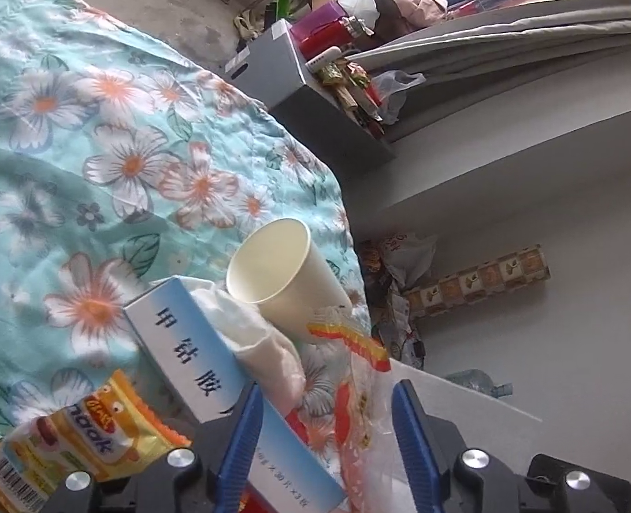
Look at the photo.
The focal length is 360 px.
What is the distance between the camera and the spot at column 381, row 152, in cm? 128.7 cm, roughly.
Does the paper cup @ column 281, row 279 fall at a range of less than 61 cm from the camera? Yes.
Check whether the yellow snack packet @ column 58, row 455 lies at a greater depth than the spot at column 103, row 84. No.
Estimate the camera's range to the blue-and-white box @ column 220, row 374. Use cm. Roughly 14.7 cm.
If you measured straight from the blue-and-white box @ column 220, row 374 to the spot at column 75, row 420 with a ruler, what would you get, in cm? Looks like 6.8 cm.
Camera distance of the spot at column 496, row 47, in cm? 108.2 cm or so.
